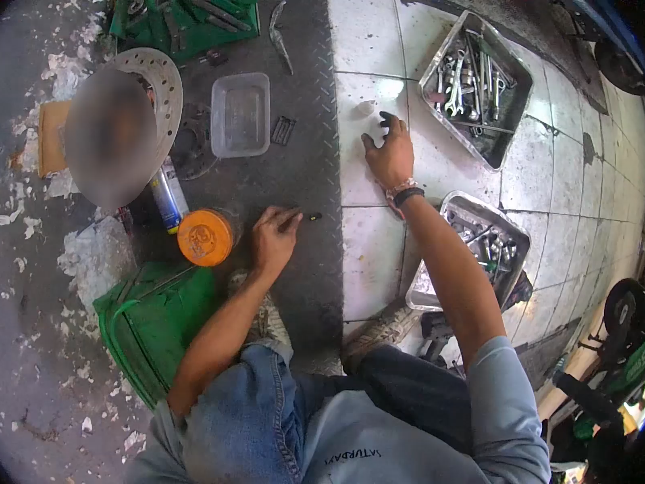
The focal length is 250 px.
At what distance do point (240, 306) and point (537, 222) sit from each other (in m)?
0.88

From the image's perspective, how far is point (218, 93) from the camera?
1.420 feet

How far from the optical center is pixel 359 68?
440 millimetres

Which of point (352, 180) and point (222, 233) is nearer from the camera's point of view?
point (222, 233)

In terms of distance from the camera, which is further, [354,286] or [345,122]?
[354,286]

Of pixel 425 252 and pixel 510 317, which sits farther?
pixel 510 317

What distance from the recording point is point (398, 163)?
1.316 feet

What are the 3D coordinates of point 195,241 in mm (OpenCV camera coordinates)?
(-208, 0, 370)

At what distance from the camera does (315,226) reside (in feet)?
1.79

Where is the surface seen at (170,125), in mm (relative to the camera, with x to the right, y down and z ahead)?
(-174, -135, 224)

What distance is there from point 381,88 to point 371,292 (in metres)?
0.48

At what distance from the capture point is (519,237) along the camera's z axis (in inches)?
21.14

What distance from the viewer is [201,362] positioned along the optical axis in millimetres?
316

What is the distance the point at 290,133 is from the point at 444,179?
366 millimetres

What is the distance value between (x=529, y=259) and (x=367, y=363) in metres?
0.64

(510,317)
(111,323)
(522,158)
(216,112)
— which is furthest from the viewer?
(510,317)

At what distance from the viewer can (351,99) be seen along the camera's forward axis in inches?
18.18

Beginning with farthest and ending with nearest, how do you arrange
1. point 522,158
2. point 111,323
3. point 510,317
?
point 510,317
point 522,158
point 111,323

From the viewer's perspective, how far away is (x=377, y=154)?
415mm

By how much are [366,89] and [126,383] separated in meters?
0.90

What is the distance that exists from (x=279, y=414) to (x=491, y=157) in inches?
27.00

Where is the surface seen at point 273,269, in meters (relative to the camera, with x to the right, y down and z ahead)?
(-0.094, 0.054, 0.472)

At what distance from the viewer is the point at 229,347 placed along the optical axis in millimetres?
362
